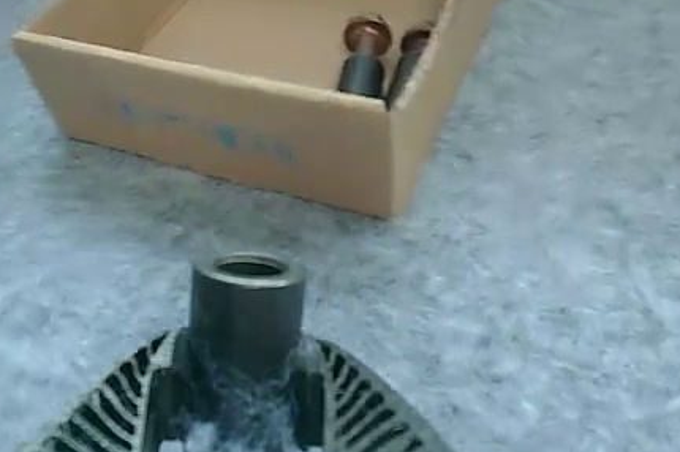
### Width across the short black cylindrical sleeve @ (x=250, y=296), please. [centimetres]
Around 1.7 centimetres, I'd say.

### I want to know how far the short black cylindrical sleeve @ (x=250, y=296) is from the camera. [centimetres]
The camera is 10.6 centimetres from the short black cylindrical sleeve @ (x=250, y=296).

